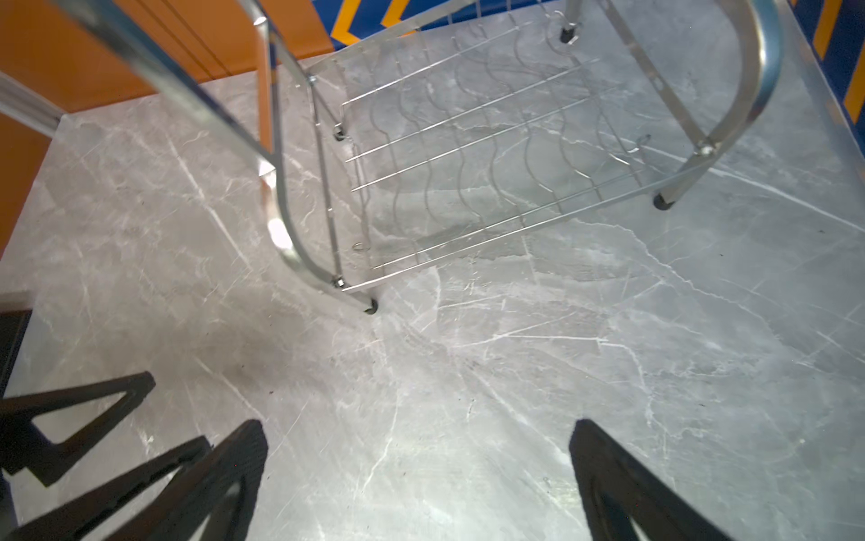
### How far is the dish rack at <473, 136> from my fingertips? Answer in cm. Roughly is fine.
34cm

